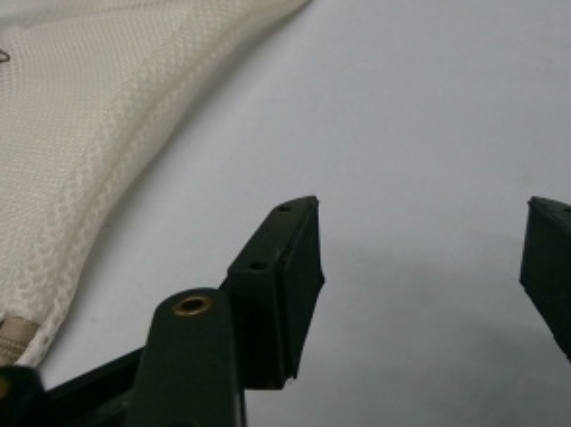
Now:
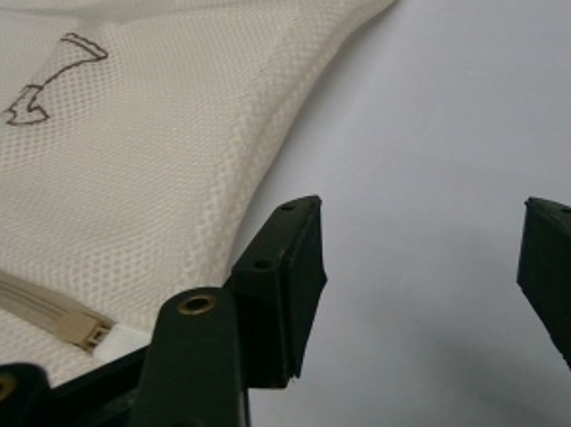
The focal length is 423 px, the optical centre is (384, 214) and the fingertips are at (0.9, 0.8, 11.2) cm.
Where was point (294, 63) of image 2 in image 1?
[181, 53]
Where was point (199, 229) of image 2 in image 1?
[60, 218]
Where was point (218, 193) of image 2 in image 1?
[86, 174]
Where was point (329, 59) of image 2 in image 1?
[224, 53]
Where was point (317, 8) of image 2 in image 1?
[211, 6]
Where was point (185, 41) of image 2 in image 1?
[89, 43]
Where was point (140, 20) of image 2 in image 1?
[46, 24]
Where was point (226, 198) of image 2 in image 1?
[92, 182]
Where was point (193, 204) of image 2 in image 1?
[63, 191]
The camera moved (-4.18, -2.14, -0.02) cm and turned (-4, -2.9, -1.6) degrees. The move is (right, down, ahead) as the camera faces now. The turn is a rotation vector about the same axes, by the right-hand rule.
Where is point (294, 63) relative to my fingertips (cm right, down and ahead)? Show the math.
Match in image 1: (181, 53)
Lens distortion: small
With the camera's turn undone = (181, 53) rotated by (4, 2.9, 1.6) degrees = (206, 17)
Shift in x = 206 - 294 = -88 px
Pixels from centre = 206 - 384 = -178 px
Depth = (focal length * move right - pixels from centre * move ahead) / shift = (423 * (-4.18) - (-178) * (-0.02)) / (-88) = (-1768.14 - 3.56) / (-88) = -1771.7 / (-88) = 20.1 cm
Right of the camera = (x - centre x) * depth / focal length = (294 - 384) * 20.1 / 423 = -4.3 cm
Down from the camera = (y - centre y) * depth / focal length = (63 - 214) * 20.1 / 423 = -7.2 cm
Offset = (right, down, depth) - fingertips = (-4.3, -7.2, 20.1) - (0.9, 0.8, 11.2) = (-5.2, -8.0, 8.9) cm
If I closed now, would that point be between the fingertips? no
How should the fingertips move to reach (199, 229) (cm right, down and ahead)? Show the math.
Match in image 1: (60, 218)
Lens distortion: small
With the camera's turn undone = (60, 218) rotated by (4, 2.9, 1.6) degrees = (92, 180)
Shift in x = 92 - 199 = -107 px
Pixels from centre = 92 - 384 = -292 px
Depth = (focal length * move right - pixels from centre * move ahead) / shift = (423 * (-4.18) - (-292) * (-0.02)) / (-107) = (-1768.14 - 5.84) / (-107) = -1773.98 / (-107) = 16.6 cm
Right of the camera = (x - centre x) * depth / focal length = (199 - 384) * 16.6 / 423 = -7.3 cm
Down from the camera = (y - centre y) * depth / focal length = (229 - 214) * 16.6 / 423 = 0.6 cm
Offset = (right, down, depth) - fingertips = (-7.3, 0.6, 16.6) - (0.9, 0.8, 11.2) = (-8.2, -0.2, 5.4) cm
If I closed now, would that point be between the fingertips? no
